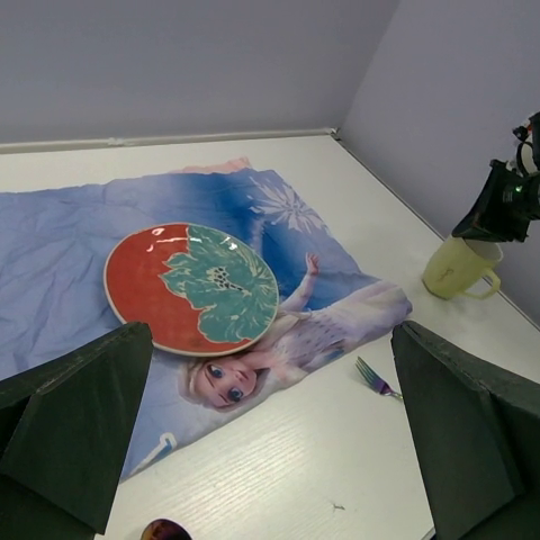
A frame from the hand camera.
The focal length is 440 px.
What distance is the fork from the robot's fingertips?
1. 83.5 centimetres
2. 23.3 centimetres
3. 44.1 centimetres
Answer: 3.
